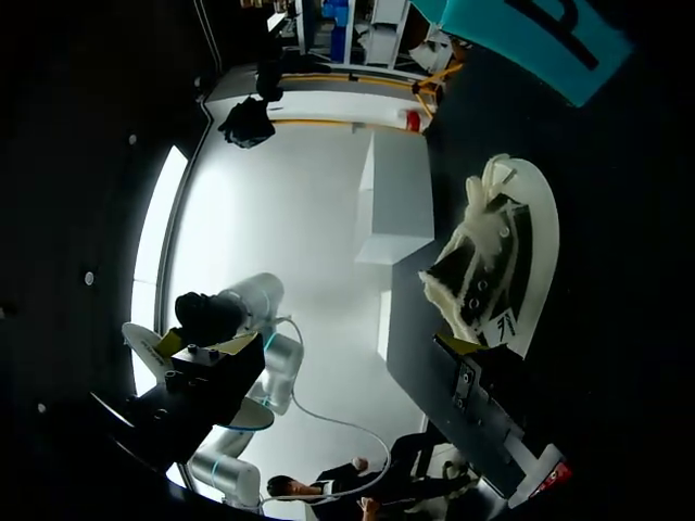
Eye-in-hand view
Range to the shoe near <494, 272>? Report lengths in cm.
From the viewpoint of this photo, the shoe near <494, 272> is 17.1 centimeters away.
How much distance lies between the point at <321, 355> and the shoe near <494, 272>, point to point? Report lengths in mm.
The Euclidean distance from the point at <321, 355> to the shoe near <494, 272> measures 1599 millimeters.
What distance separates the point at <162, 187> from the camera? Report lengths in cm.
From the lens, the point at <162, 187> is about 138.3 centimeters away.
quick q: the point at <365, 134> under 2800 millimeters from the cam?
yes
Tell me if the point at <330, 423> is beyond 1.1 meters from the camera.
yes
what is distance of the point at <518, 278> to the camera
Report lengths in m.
Measured from the camera, the point at <518, 278> is 0.164 meters away.
